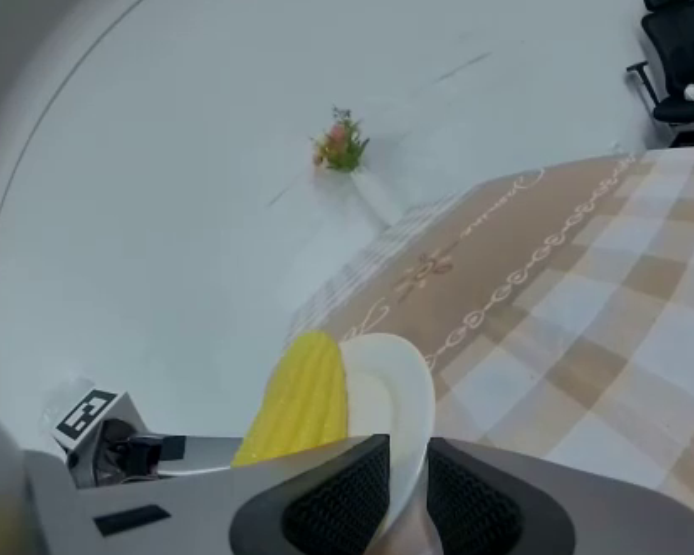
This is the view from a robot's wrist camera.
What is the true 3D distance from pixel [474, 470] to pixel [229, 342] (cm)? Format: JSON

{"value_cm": 98.0}

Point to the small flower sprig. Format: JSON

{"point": [338, 138]}

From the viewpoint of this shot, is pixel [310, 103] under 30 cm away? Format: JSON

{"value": false}

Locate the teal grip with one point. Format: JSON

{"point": null}

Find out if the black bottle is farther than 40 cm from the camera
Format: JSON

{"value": null}

